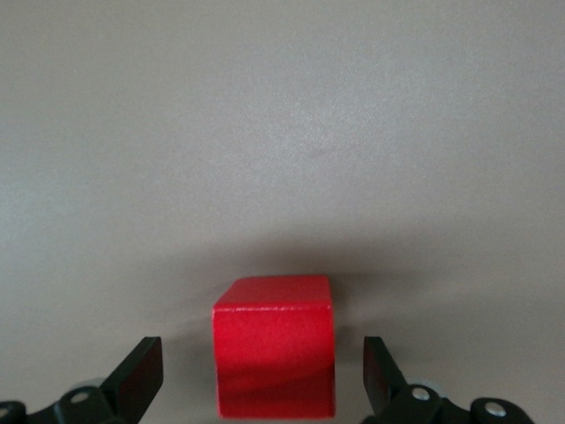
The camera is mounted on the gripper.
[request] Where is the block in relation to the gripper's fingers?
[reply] The block is between the two black gripper fingers.
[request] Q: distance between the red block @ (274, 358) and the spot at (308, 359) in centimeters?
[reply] 1.2
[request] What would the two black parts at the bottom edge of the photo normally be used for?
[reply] gripping and picking up objects
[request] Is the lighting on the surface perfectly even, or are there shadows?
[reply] uneven, with soft shadows
